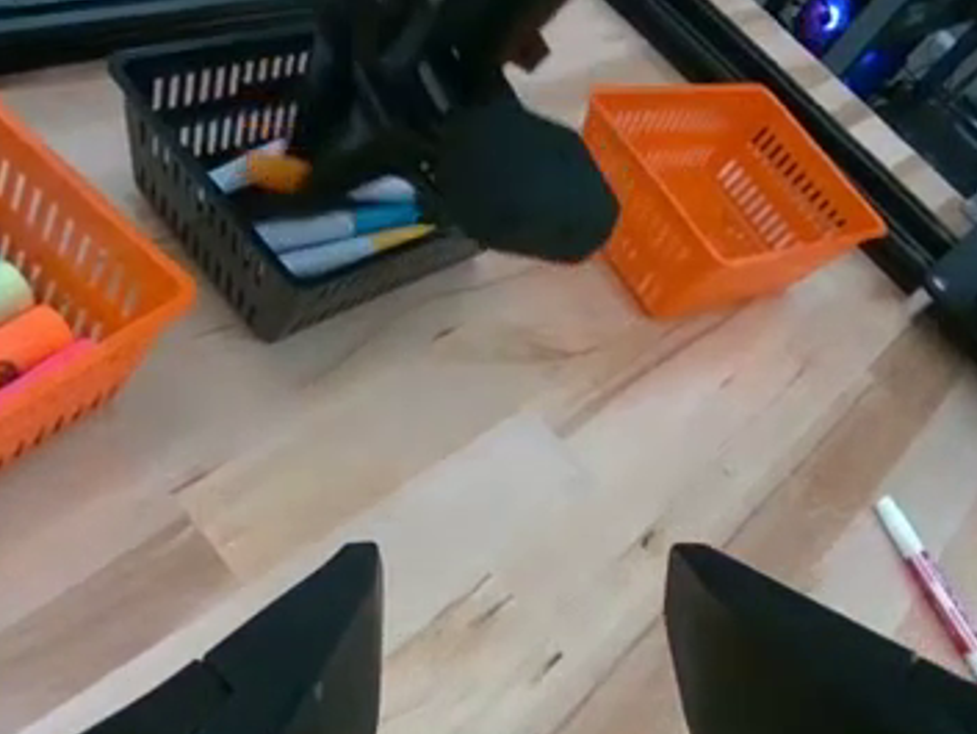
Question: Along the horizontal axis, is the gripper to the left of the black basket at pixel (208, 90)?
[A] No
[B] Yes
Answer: A

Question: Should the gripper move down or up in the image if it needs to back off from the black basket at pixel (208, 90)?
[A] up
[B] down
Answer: B

